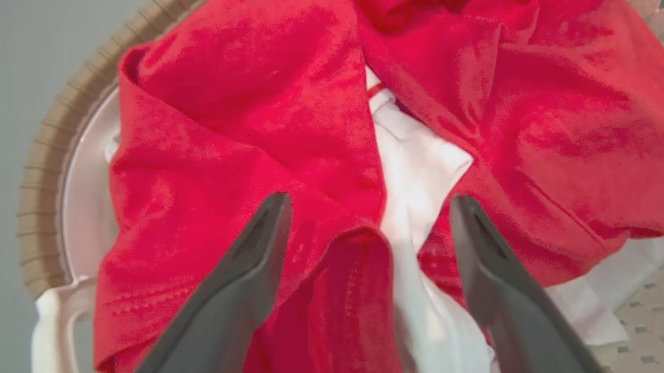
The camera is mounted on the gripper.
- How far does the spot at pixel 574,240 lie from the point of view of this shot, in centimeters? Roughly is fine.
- roughly 14 cm
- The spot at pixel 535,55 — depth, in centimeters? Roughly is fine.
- roughly 16 cm
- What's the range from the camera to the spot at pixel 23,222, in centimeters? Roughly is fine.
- roughly 15 cm
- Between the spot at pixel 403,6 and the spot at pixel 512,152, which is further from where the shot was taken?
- the spot at pixel 403,6
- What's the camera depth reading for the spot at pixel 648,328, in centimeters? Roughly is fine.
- roughly 15 cm
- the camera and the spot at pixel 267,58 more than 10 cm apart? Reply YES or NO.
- YES
